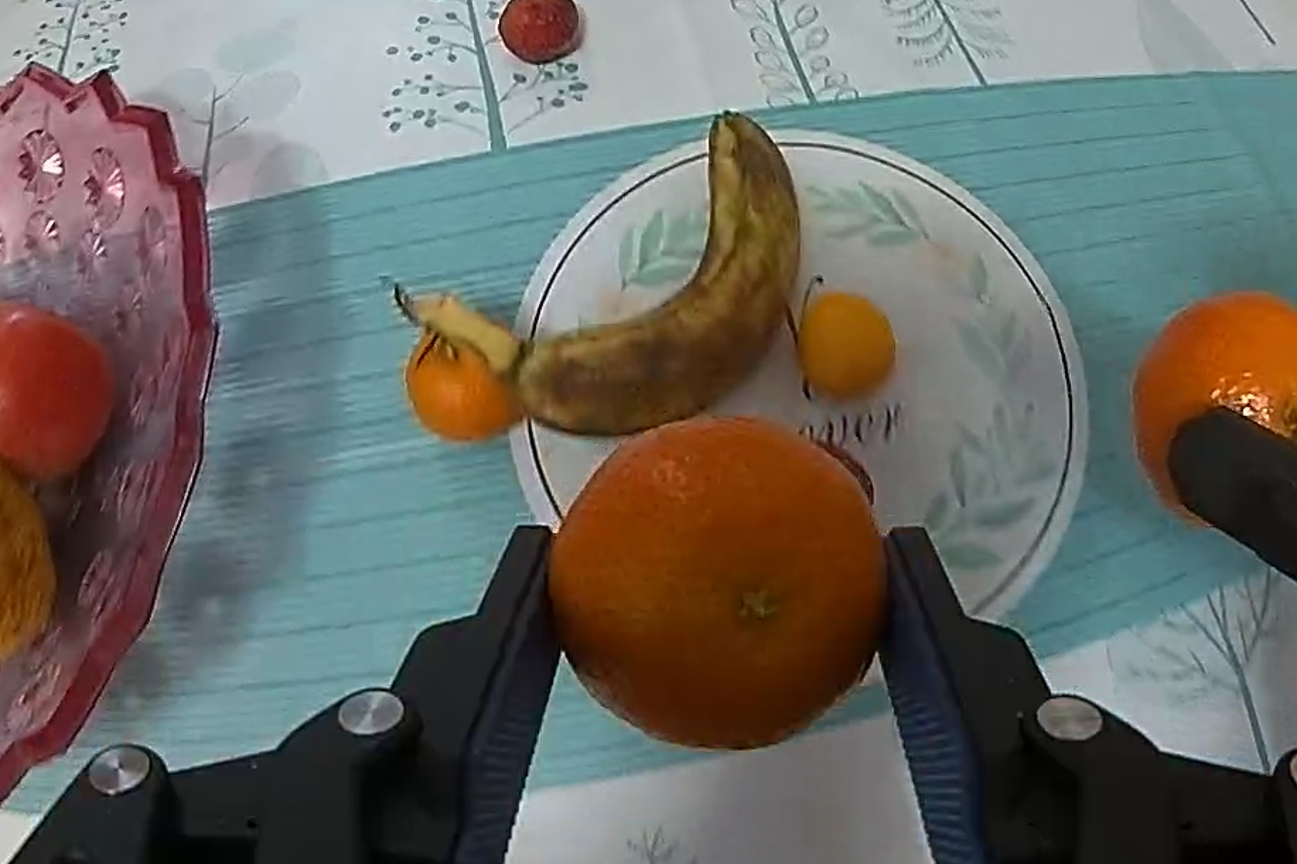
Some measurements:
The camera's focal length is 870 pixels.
Query: Is the pink scalloped plate @ (55, 194) down or up from the orange @ (714, 576), going by the image?
Result: up
Query: Take the pink scalloped plate @ (55, 194) as the reference point: in the frame, is the dark fruit @ (542, 27) up or down from it?
Result: up
Query: Which direction, right or left, gets the pink scalloped plate @ (55, 194) over to the dark fruit @ (542, 27)?
Result: right
